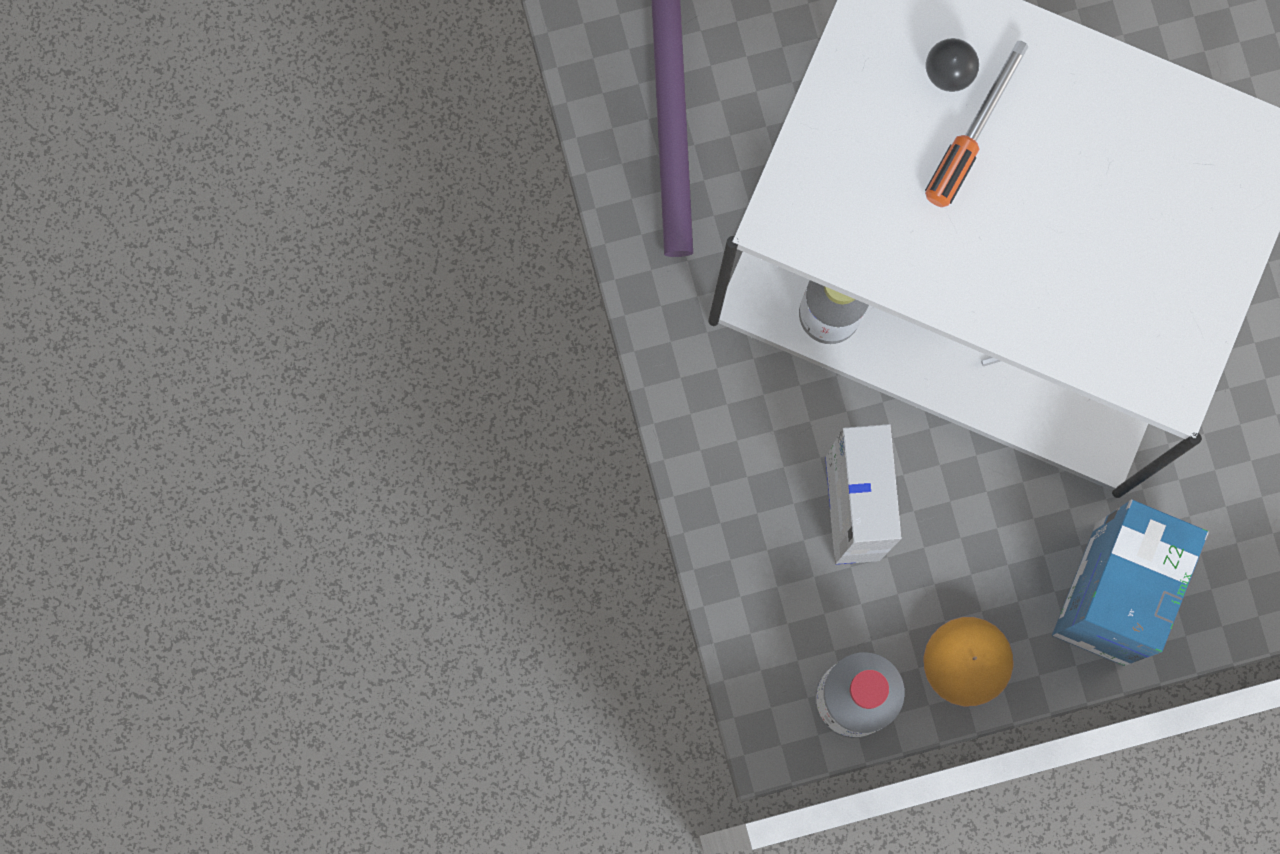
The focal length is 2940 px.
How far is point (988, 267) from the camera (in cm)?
218.0
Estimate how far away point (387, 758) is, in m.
3.148
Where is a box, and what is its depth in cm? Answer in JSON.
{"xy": [863, 494], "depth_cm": 230.2}
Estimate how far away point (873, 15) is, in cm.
220.7
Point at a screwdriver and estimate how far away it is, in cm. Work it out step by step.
Location: (967, 143)
Edge pixels: (934, 203), (1023, 42)
Size in pixels = sqrt((1023 - 934)^2 + (203 - 42)^2) = 184 px
Physical size: about 14.2 cm
Depth = focal length * physical size / size in pixels = 2940 * 14.2 / 184 = 226.9 cm
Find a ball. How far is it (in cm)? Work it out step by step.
Location: (952, 65)
Edge pixels: (933, 46), (971, 83)
Size in pixels = sqrt((971 - 933)^2 + (83 - 46)^2) = 53 px
Physical size: about 3.9 cm
Depth = focal length * physical size / size in pixels = 2940 * 3.9 / 53 = 216.3 cm
